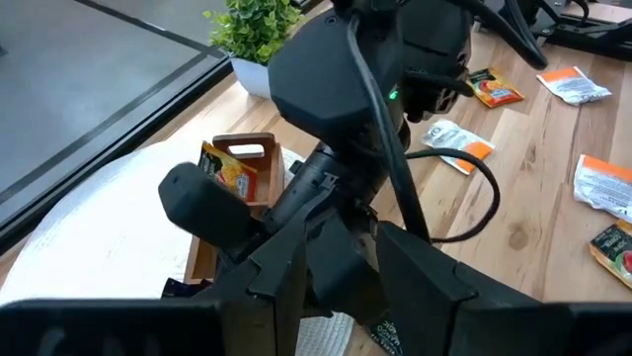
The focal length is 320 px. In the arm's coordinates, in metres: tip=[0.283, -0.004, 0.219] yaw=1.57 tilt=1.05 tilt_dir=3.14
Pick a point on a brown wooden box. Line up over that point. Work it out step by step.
Brown wooden box: pixel (258, 137)
Spot straight below the gripper: below the picture
Gap right in the picture ≈ -0.080 m
Gap up in the picture ≈ 0.218 m
Picture right, in the arm's axes = (cos(yaw), sin(yaw)) = (cos(1.57), sin(1.57)) = (0.001, 1.000)
Picture up, in the arm's axes = (-sin(yaw), cos(yaw)) = (-1.000, 0.001)
Move = gap right × picture right + gap up × picture up = -0.080 × (0.001, 1.000) + 0.218 × (-1.000, 0.001) = (-0.218, -0.080) m
Target = tip + move = (0.283, -0.004) + (-0.218, -0.080) = (0.065, -0.084) m
Length of the move = √((-0.218)² + (-0.080)²) = 0.232 m
Lined up to begin with (within 0.02 m)? 0.232 ≥ 0.02, so no
